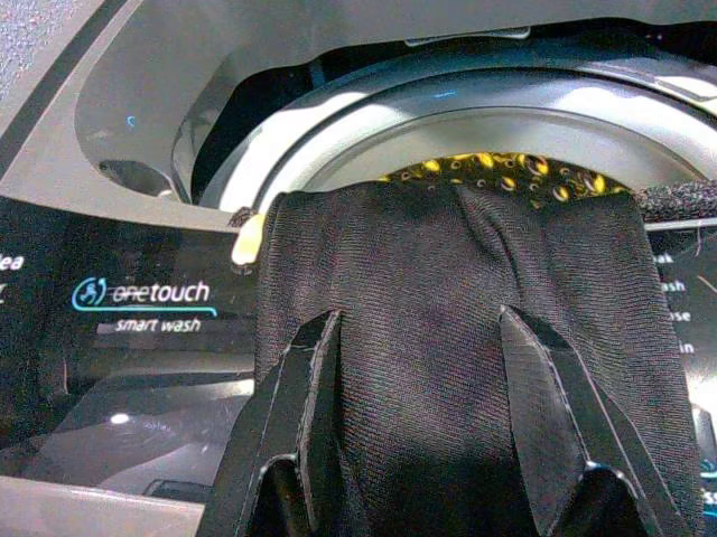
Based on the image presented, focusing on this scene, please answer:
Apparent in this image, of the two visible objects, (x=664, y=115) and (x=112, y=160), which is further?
(x=664, y=115)

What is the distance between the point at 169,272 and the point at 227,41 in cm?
26.7

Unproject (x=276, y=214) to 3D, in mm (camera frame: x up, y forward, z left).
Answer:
(16, 136, 25)

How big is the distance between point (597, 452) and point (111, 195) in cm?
17.1

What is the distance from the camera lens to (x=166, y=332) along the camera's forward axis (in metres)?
0.123

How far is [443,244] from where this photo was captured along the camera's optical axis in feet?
0.401

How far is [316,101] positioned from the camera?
0.414 metres

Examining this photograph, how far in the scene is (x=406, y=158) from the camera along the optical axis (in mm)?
483

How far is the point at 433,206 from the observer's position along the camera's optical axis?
0.460ft

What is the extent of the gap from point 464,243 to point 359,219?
33 mm

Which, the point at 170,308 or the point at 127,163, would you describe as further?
the point at 127,163

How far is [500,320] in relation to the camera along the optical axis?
107 mm

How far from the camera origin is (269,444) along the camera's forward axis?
0.070 m

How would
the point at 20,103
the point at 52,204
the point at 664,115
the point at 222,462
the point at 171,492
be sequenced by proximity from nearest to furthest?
the point at 222,462 < the point at 171,492 < the point at 52,204 < the point at 20,103 < the point at 664,115

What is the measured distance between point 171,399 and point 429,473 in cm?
6.5

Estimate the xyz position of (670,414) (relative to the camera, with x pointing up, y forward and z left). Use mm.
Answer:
(-32, 98, -68)

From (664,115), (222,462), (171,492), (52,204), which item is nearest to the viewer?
(222,462)

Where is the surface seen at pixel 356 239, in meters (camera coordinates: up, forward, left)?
(0.007, 0.129, 0.001)

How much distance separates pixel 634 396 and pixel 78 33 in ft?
0.964

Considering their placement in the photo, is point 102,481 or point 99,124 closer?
point 102,481

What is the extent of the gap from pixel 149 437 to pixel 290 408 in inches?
2.20

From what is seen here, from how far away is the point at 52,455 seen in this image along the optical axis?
11.2 cm

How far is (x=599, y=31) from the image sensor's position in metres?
0.372
